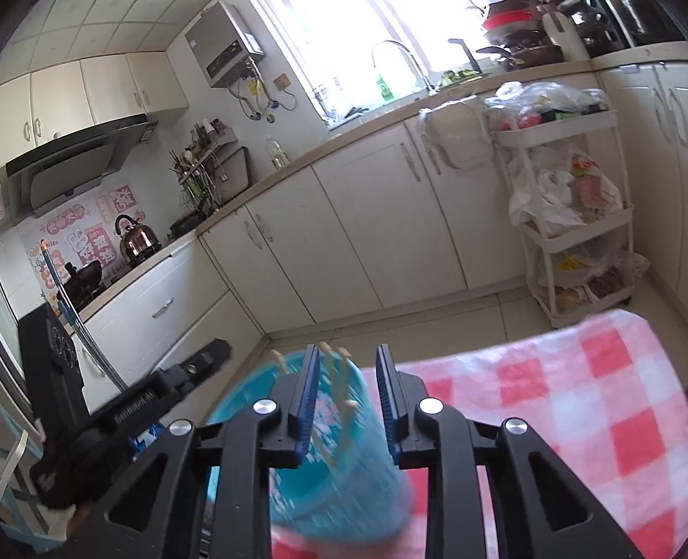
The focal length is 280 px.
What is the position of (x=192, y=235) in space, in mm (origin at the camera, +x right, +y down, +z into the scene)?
(-772, -227, 1273)

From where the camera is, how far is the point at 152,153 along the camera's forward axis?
1.538m

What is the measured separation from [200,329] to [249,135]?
1.164 meters

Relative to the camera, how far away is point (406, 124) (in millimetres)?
783

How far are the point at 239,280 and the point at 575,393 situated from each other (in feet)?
4.679

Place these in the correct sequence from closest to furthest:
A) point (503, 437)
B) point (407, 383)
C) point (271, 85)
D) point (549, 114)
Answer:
point (503, 437)
point (407, 383)
point (549, 114)
point (271, 85)

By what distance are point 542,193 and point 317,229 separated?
31.98 inches

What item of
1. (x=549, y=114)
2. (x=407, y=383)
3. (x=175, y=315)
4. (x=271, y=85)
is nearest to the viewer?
(x=407, y=383)

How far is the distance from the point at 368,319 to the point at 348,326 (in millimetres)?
115

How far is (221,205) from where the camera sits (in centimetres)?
159.4

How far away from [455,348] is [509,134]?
2.291 ft

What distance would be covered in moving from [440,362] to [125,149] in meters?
1.908

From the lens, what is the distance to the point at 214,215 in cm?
121.0

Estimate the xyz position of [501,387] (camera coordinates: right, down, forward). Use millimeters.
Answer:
(171, 116, 254)

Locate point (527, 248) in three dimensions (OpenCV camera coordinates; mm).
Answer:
(588, -102, 758)

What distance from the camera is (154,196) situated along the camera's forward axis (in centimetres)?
155.9

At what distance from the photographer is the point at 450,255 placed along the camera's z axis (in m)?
0.971

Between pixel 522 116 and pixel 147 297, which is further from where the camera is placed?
pixel 147 297

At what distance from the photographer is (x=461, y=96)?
2.143 ft

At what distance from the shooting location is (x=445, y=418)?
0.234ft

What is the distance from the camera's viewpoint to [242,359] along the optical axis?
1.371 metres

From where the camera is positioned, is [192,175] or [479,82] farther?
[192,175]

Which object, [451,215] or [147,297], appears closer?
[451,215]
